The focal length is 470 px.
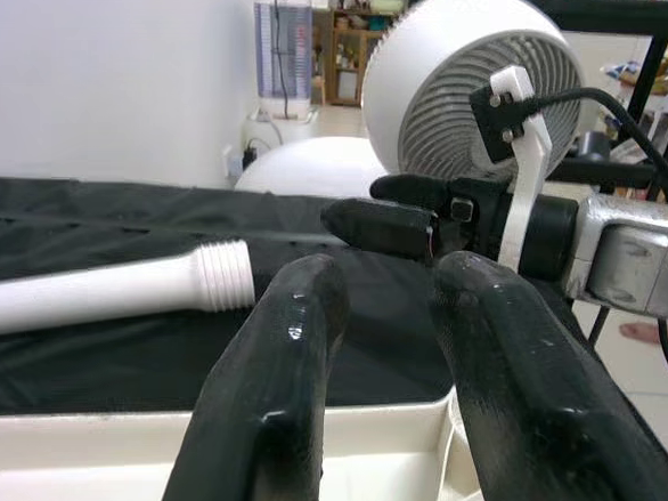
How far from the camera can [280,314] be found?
72 millimetres

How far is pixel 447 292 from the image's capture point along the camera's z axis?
0.284 ft

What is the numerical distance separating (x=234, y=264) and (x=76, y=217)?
0.782 ft

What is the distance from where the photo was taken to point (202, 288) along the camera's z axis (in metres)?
0.326

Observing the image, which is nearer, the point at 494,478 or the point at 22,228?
the point at 494,478

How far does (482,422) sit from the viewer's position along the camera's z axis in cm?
7.2

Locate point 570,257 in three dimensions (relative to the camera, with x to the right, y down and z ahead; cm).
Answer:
(12.5, 0.4, 24.0)

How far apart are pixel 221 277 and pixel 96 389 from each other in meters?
0.102

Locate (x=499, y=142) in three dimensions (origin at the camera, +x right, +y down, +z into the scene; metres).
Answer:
(0.088, -0.057, 0.243)

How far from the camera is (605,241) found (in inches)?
8.92

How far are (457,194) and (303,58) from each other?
47.11 inches

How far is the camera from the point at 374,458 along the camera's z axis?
0.244 metres

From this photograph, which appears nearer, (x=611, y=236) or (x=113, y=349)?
(x=611, y=236)

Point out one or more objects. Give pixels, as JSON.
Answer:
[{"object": "white round fan", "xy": [469, 73]}]

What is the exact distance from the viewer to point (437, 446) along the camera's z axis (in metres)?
0.241

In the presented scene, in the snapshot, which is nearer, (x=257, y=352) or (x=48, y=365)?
(x=257, y=352)

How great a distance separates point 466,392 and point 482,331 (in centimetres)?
1.5

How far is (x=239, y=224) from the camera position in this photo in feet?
1.566
